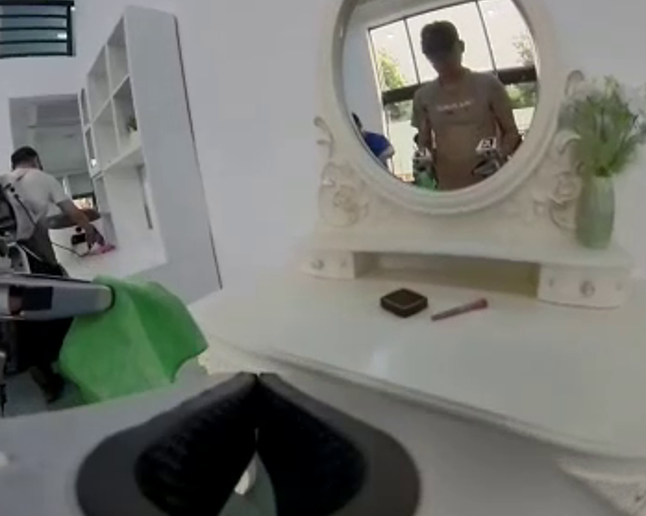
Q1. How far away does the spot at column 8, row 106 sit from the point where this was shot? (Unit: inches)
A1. 50.4 inches

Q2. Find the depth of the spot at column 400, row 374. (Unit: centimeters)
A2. 38.9 centimeters

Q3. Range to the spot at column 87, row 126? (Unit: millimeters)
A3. 1214 millimeters

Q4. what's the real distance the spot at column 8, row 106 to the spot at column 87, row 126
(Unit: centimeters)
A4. 149.1 centimeters

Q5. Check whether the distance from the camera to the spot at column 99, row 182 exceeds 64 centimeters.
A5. yes

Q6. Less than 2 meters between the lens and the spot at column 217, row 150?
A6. yes

